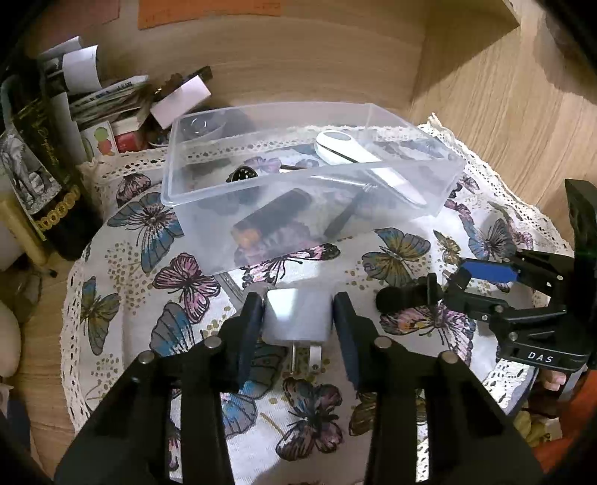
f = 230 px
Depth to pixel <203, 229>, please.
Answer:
12.1 cm
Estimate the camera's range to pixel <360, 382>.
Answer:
6.2 cm
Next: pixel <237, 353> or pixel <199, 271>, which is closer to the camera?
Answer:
pixel <237, 353>
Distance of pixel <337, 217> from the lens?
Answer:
16.4 cm
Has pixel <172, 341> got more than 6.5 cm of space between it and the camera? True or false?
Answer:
true
